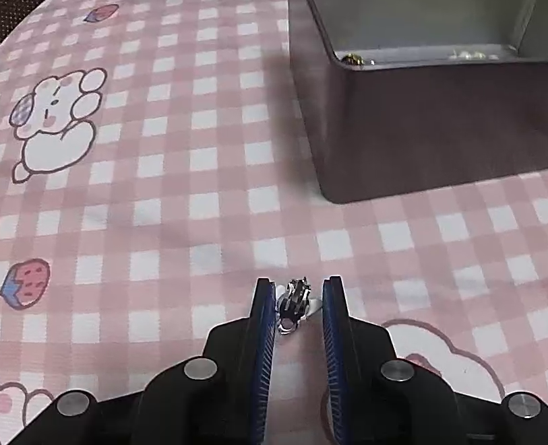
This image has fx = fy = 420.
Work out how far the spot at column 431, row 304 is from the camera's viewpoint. 14.2cm
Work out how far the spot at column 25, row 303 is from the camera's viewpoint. 14.9cm
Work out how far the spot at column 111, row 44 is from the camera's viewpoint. 23.3cm
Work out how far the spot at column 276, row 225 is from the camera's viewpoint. 16.3cm
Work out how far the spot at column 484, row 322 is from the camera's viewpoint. 13.6cm
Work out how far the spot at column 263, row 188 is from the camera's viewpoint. 17.1cm
